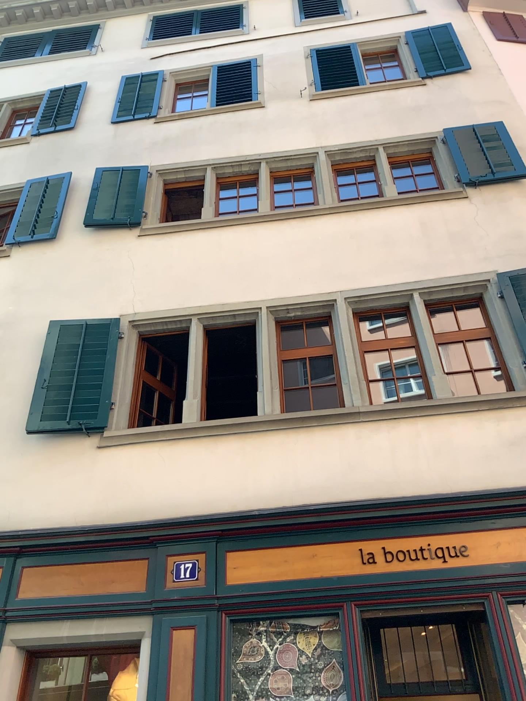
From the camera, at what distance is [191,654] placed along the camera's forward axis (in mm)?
4285

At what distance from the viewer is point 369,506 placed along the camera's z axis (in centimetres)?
465

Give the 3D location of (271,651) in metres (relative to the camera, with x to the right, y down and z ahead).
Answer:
(0.05, 2.27, 4.39)

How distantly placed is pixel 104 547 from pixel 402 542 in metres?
2.39

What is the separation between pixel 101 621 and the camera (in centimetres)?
452

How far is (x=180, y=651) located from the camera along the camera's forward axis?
429 centimetres

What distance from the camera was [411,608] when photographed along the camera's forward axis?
4.27 m

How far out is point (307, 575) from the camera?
4.46 m

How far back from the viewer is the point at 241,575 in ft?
14.9

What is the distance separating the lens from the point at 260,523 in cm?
471

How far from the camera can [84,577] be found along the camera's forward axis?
15.6 ft

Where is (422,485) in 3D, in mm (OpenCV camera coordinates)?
(1270, 1094, 4719)

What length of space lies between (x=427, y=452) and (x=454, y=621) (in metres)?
1.31

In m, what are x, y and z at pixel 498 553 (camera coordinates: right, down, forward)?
(1.74, 1.52, 4.35)
